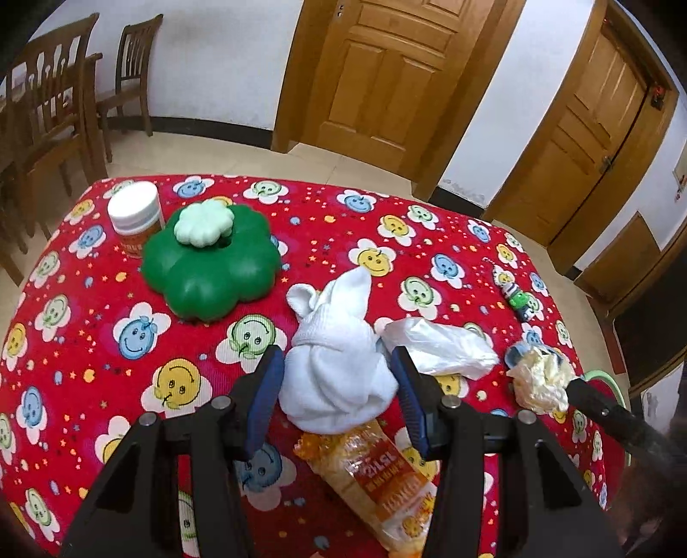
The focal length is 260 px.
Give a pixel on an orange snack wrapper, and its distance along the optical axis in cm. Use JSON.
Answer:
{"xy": [381, 489], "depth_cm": 9.0}

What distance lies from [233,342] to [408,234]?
0.583 feet

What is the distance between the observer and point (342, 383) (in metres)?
0.097

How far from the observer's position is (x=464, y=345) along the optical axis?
0.466 feet

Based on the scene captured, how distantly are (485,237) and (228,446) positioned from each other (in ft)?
1.073

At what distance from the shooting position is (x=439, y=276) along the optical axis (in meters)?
0.216

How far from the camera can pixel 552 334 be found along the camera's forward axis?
0.214m

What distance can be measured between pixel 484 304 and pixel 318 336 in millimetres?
172

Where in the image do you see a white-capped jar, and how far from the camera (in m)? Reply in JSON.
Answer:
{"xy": [136, 214], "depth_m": 0.128}

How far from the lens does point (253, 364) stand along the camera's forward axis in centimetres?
13.5

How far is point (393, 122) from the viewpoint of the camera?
131.7 centimetres

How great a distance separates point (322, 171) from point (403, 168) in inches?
21.05

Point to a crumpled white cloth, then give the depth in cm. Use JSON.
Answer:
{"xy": [336, 370], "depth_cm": 10.0}

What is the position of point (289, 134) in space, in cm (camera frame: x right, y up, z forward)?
(-29.8, 88.3, 136.6)

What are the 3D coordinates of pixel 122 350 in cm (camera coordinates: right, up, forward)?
(-12.7, -3.9, 11.2)

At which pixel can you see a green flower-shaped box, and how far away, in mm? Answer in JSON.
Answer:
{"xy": [211, 262], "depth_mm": 140}

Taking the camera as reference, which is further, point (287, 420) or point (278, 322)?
point (278, 322)

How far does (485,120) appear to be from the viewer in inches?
39.30

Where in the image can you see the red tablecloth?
(106, 342)

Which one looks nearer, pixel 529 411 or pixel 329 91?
pixel 529 411

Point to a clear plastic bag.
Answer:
(438,350)

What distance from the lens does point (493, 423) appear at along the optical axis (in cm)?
6.6

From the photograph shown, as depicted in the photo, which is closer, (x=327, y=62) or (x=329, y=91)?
(x=327, y=62)
